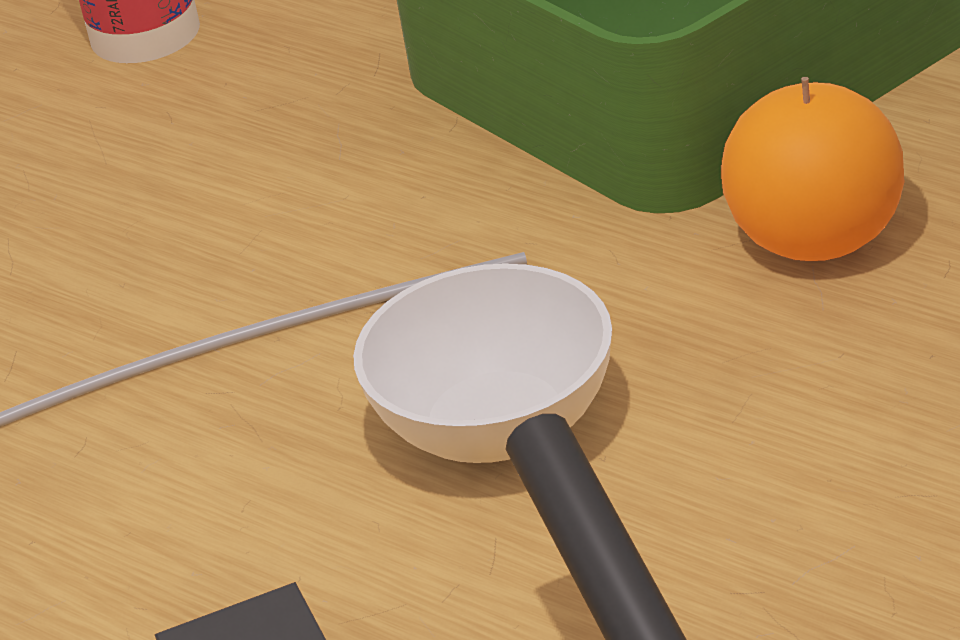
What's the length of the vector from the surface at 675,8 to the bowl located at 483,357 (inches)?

9.8in

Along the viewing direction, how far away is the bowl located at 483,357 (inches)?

40.6in

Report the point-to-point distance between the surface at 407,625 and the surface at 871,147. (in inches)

9.9in

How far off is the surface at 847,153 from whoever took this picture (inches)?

40.2in

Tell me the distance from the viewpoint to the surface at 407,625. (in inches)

36.8in

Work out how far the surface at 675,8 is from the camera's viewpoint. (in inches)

47.8in

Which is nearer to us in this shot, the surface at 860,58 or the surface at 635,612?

the surface at 635,612

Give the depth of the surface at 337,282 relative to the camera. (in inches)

43.1in

